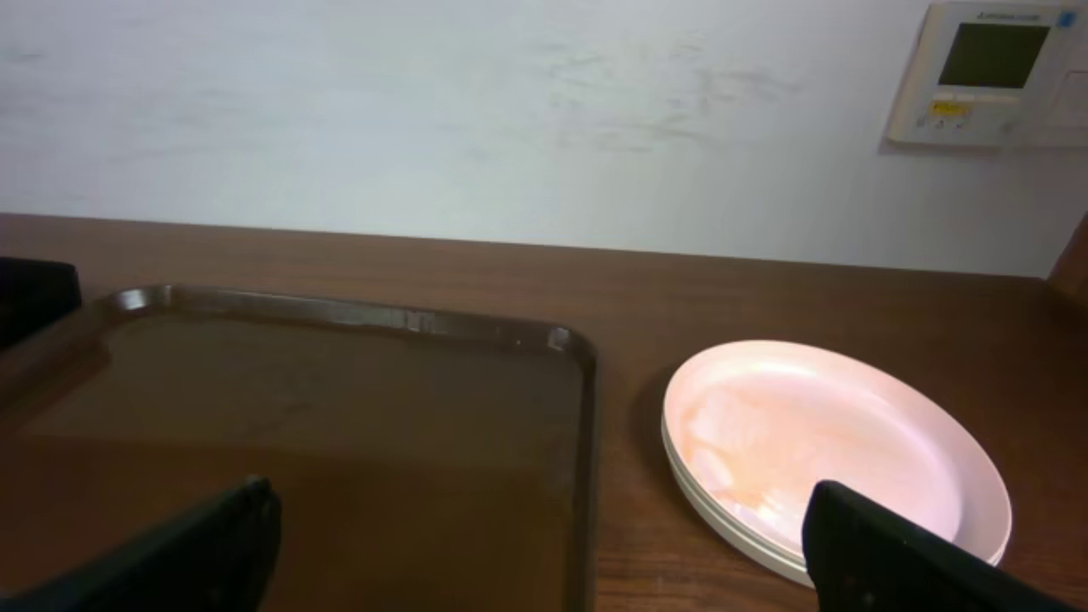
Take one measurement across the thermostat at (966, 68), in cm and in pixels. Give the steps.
True size ≈ 13.0 cm
Opposite edges: (914, 50), (1041, 95)
Size in pixels = √((1041 − 914)² + (95 − 50)²) = 135 px
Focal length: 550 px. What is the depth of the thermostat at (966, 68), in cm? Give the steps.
Distance = focal length × true size / size in pixels = 550 × 13.0 / 135 = 53.0 cm
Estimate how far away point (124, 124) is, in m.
0.580
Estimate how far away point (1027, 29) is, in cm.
48.3
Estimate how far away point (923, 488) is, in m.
0.315
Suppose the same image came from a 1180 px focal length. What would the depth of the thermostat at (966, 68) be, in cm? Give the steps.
Distance = focal length × true size / size in pixels = 1180 × 13.0 / 135 = 113.6 cm
